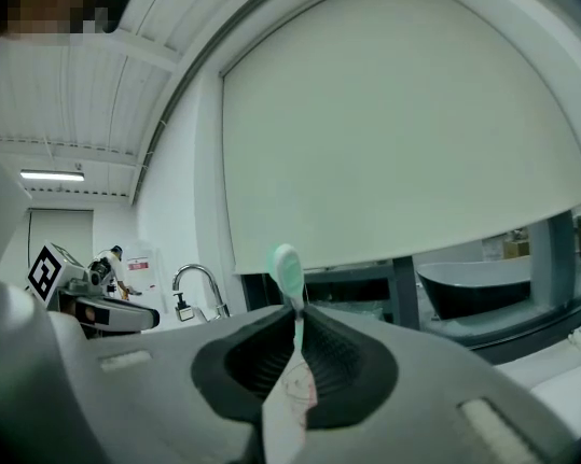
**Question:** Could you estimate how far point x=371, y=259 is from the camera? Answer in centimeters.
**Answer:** 46.0 cm

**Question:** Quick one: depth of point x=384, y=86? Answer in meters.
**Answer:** 0.396 m

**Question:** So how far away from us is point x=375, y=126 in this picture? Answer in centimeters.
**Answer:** 43.2 cm

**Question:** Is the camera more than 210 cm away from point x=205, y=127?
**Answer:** No

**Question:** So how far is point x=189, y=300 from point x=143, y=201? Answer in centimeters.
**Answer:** 233.3 cm

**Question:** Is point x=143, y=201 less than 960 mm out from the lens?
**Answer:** No

